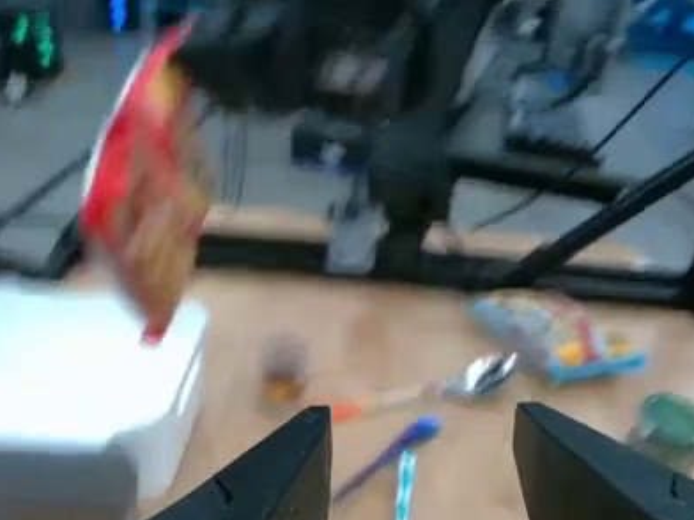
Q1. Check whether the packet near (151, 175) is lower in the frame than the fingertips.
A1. no

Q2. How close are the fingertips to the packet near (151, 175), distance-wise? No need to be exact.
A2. 8 inches

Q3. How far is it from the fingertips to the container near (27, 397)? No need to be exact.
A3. 17 inches

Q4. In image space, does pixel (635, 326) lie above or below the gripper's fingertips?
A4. above

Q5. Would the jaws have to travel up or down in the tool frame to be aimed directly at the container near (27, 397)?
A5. down

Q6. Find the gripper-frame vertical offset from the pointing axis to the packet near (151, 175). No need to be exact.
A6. up 1 inch

